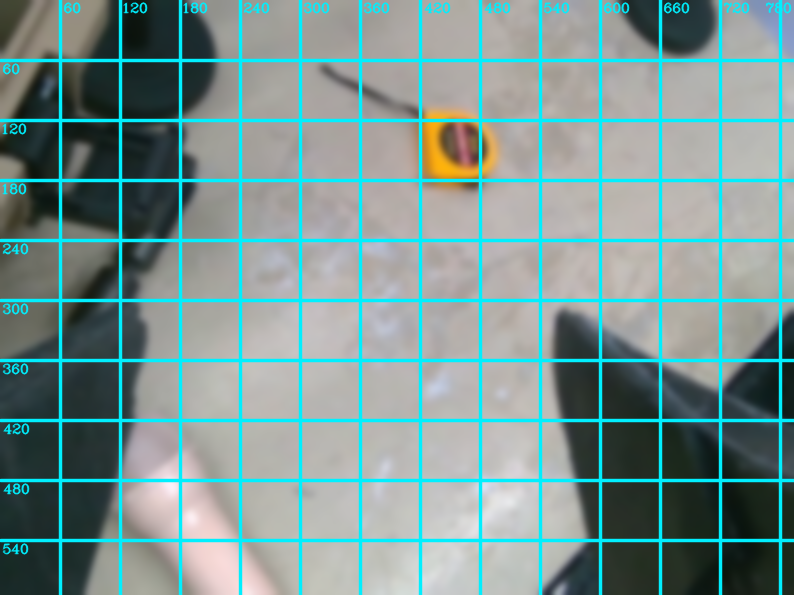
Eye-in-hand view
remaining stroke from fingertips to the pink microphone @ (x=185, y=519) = 0.041m
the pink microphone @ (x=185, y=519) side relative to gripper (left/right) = left
